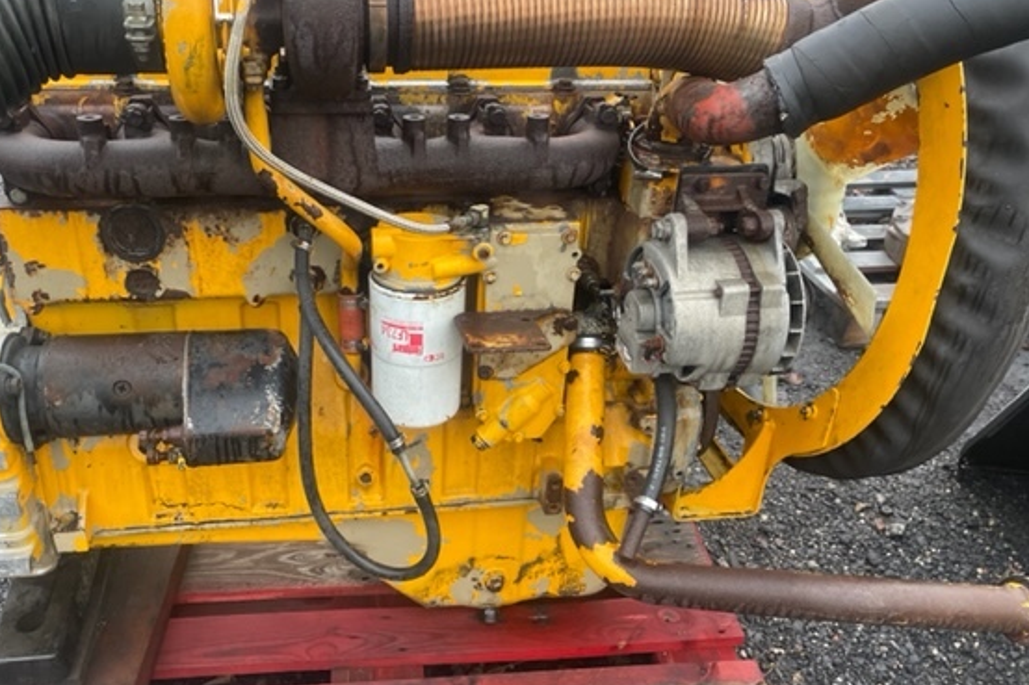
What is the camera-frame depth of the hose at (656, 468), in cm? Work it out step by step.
Opposite edges: (671, 375), (632, 559)
True size across the view ≈ 25.7 cm
Size in the image = √((671 − 632)² + (559 − 375)²) = 188 px
Focal length ≈ 890 px
Distance = focal length × true size / size in the image = 890 × 25.7 / 188 = 121.7 cm
